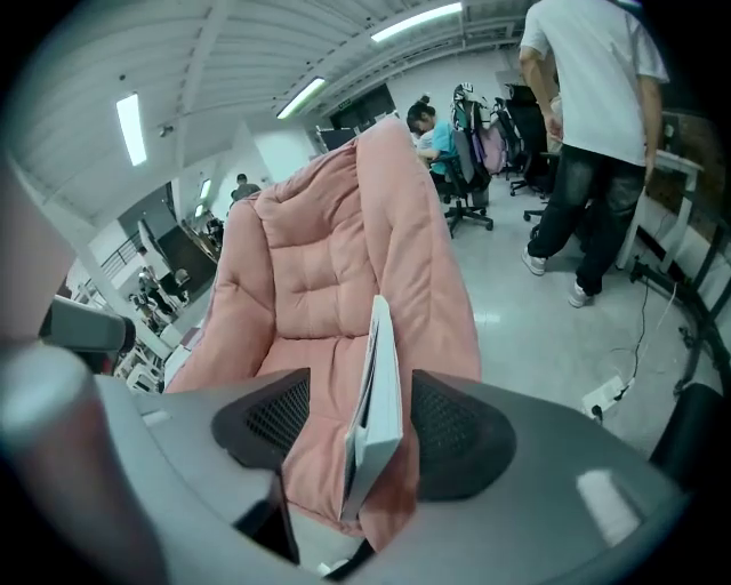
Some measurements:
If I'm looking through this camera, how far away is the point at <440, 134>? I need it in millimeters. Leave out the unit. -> 1021
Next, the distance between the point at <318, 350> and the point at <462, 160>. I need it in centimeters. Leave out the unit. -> 154.8
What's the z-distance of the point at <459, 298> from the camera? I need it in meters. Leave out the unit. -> 0.170
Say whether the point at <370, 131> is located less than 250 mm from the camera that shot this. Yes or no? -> no
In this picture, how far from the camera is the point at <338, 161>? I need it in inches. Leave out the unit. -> 14.8
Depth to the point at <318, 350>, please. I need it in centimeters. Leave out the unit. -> 42.9
